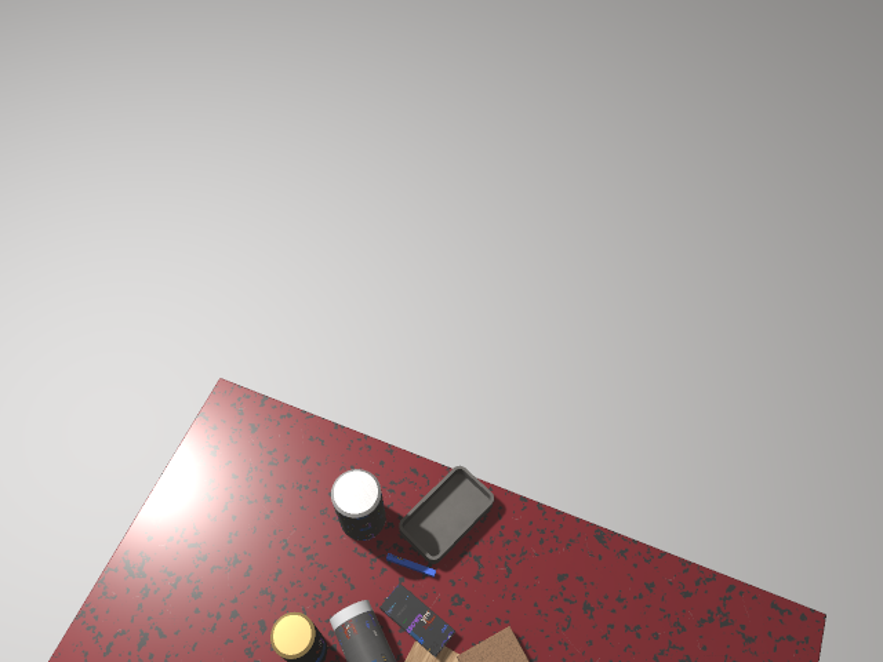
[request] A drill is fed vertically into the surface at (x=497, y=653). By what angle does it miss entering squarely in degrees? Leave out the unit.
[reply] 0
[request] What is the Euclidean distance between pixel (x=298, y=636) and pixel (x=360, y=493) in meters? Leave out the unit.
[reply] 0.191
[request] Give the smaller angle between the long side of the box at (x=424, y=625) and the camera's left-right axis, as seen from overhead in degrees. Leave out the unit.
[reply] 39
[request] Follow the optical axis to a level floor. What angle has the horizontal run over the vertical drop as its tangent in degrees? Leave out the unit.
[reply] 29
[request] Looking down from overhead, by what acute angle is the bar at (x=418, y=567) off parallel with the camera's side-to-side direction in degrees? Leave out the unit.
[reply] 20
